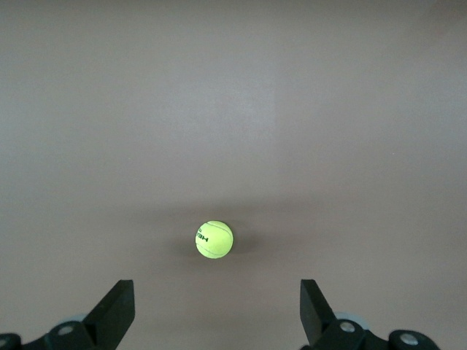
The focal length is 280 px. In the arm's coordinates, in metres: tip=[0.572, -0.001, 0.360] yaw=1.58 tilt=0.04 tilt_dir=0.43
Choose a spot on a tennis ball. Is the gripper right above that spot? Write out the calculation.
Tennis ball: at (214, 237)
Going straight down, the gripper lands at: (226, 186)
Gap right in the image: about -0.021 m
Gap up in the image: about -0.076 m
Image right, in the arm's axes = (cos(yaw), sin(yaw)) = (cos(1.58), sin(1.58)) = (-0.009, 1.000)
Image up, in the arm's axes = (-sin(yaw), cos(yaw)) = (-1.000, -0.009)
Move = gap right * image right + gap up * image up = -0.021 * (-0.009, 1.000) + (-0.076) * (-1.000, -0.009) = (0.076, -0.020) m
Goal = tip + move = (0.572, -0.001) + (0.076, -0.020) = (0.648, -0.021) m
Distance to move = sqrt(0.076^2 + (-0.020)^2) = 0.079 m
Lined up (within 0.02 m)? 0.079 >= 0.02, so no
